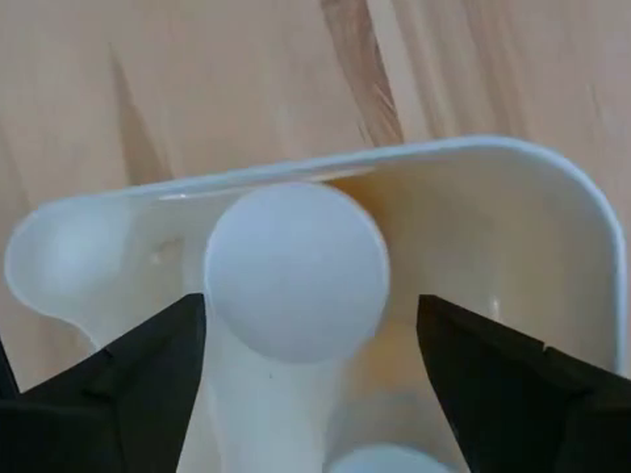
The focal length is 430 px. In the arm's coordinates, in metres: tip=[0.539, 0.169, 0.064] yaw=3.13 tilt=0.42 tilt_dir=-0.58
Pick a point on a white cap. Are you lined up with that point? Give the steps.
White cap: at (297, 258)
Going straight down, the gripper lands at: (316, 310)
Offset right in the picture ≈ -0.002 m
Offset up in the picture ≈ 0.015 m
Picture right, in the arm's axes = (cos(yaw), sin(yaw)) = (cos(3.13), sin(3.13)) = (-1.000, 0.012)
Picture up, in the arm's axes = (-sin(yaw), cos(yaw)) = (-0.012, -1.000)
Move = offset right × picture right + offset up × picture up = -0.002 × (-1.000, 0.012) + 0.015 × (-0.012, -1.000) = (0.002, -0.015) m
Target = tip + move = (0.539, 0.169) + (0.002, -0.015) = (0.541, 0.154) m
Distance to move = √(0.002² + (-0.015)²) = 0.015 m
Lined up (within 0.02 m)? 0.015 < 0.02, so yes
